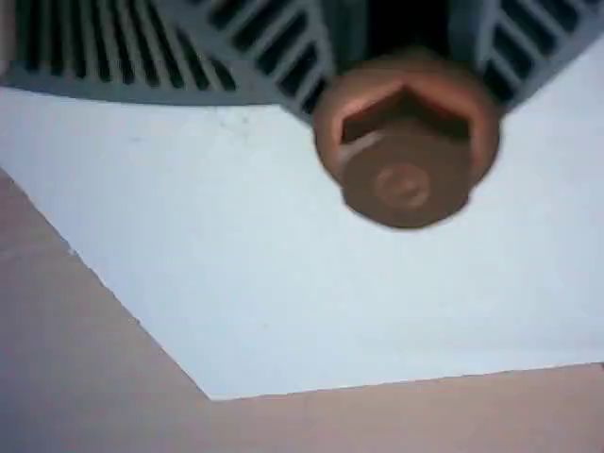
- camera-to-surface at column 375, row 98 distance: 6 cm
